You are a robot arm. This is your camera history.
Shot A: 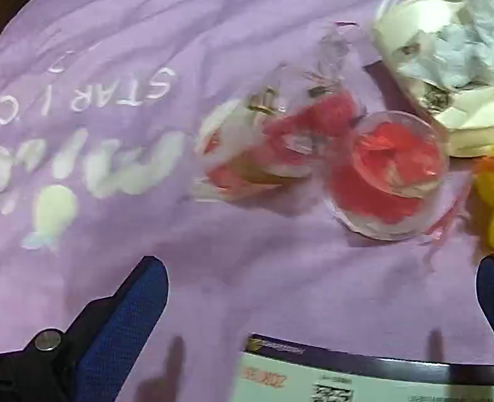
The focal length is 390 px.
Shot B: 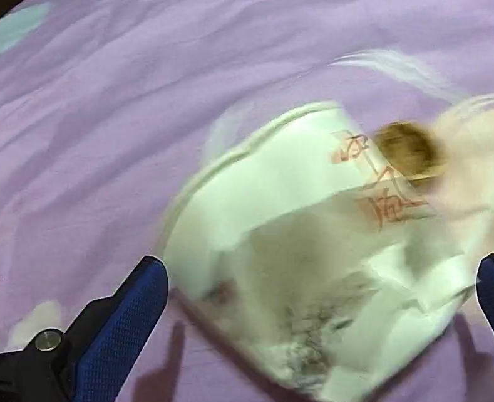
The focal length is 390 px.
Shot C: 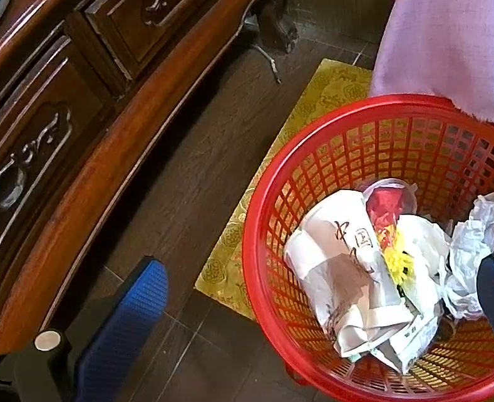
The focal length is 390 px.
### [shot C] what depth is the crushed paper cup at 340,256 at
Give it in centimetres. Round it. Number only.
23

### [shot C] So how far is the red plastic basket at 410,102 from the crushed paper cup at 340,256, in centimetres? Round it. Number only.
12

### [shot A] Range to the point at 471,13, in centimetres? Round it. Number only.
15

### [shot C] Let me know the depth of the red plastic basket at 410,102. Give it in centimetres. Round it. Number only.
24

